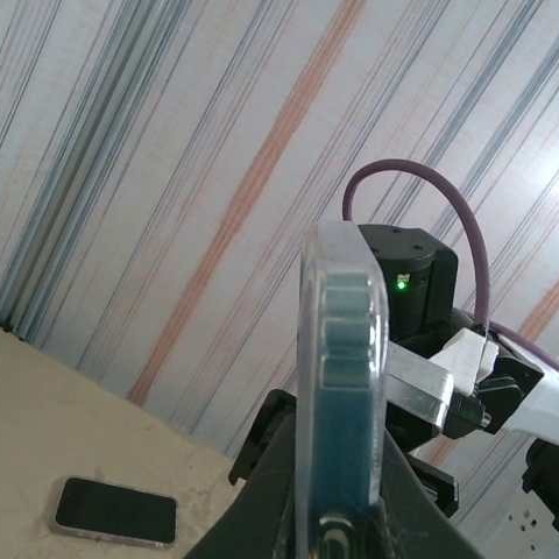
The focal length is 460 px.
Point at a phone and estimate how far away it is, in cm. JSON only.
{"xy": [96, 509], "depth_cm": 55.1}
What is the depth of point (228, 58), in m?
0.698
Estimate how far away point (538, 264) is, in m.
0.747
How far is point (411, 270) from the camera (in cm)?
24.4
